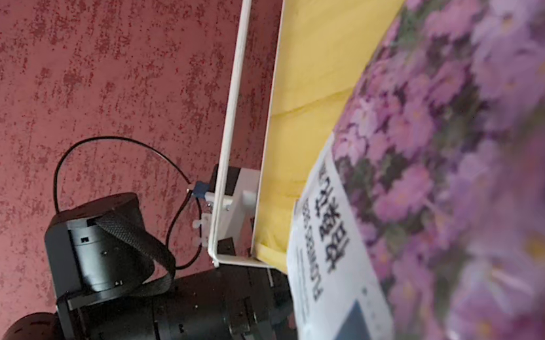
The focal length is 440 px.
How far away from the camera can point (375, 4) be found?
0.161 metres

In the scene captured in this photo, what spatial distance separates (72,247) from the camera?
12.52 inches

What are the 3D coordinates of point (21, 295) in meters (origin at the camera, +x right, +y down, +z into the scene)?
(-0.347, 0.160, 0.609)

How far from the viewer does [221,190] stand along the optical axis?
0.858 ft

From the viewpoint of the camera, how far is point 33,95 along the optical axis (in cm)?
59.1

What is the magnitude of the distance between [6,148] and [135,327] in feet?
1.272

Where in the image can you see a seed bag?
(518, 89)

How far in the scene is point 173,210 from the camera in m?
0.678

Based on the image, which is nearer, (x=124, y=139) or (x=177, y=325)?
(x=177, y=325)

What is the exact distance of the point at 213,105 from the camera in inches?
27.07

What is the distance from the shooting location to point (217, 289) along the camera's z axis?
0.339 metres

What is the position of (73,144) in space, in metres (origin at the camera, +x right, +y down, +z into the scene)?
(-0.284, -0.035, 0.614)

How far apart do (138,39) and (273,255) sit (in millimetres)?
511

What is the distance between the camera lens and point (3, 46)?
1.875 ft

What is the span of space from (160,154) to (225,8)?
0.238m

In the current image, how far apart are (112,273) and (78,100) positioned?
37.1 cm
